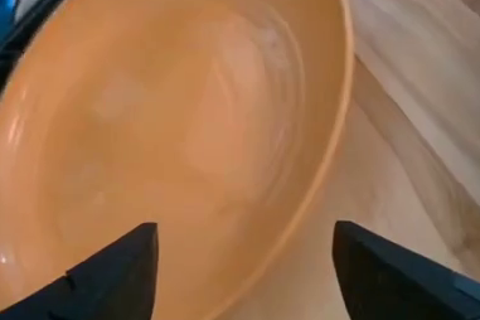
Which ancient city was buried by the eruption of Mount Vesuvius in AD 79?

The Roman city of Pompeii was buried by that eruption.

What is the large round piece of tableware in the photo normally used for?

It is normally used for holding or serving food.

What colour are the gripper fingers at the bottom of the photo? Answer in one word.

Black

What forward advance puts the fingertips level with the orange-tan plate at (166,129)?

Close to 13.0 centimeters.

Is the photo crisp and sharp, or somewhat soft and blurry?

The photo is somewhat soft and blurry, with little fine detail.

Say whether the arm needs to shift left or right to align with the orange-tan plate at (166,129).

The orange-tan plate at (166,129)? left.

